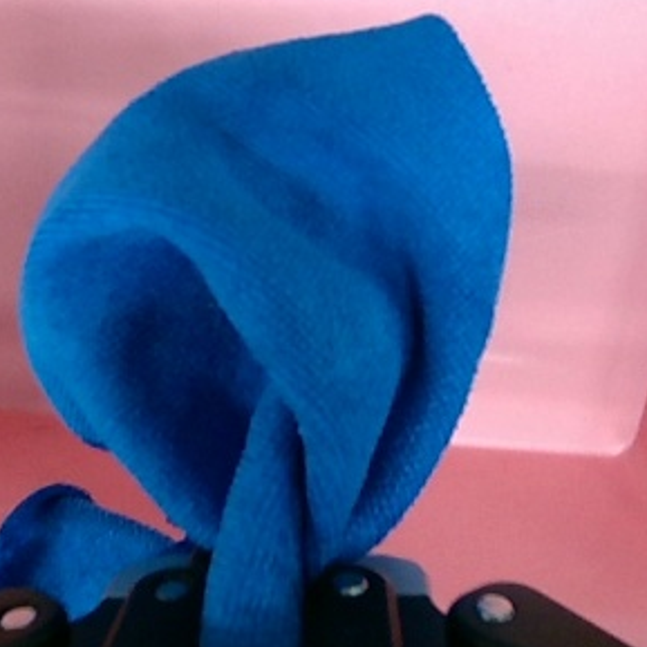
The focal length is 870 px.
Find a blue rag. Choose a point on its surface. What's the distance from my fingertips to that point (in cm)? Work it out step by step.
Where the fingertips would meet: at (281, 518), depth ≈ 16.4 cm
Blue rag: at (267, 260), depth ≈ 13.8 cm
Forward = object depth − fingertip depth = 13.8 − 16.4 = -2.6 cm
Right of the fingertips ≈ 0.0 cm
Down from the fingertips ≈ -5.1 cm
Total distance = √(forward² + right² + down²) = √((-2.6)² + 0.0² + (-5.1)²) = 5.7 cm
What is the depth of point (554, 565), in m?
0.289
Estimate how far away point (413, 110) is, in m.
0.156
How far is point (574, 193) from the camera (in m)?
0.312
